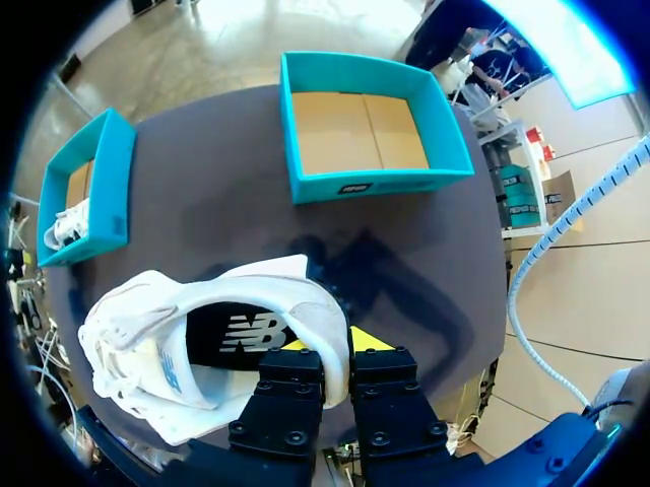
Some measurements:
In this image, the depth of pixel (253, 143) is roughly 15.5 inches.
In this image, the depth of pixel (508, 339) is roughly 57.2 inches.
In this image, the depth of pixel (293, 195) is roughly 15.6 inches.
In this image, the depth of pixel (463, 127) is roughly 22.7 inches.
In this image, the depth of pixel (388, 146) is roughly 18.6 inches.
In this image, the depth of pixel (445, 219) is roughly 20.4 inches.
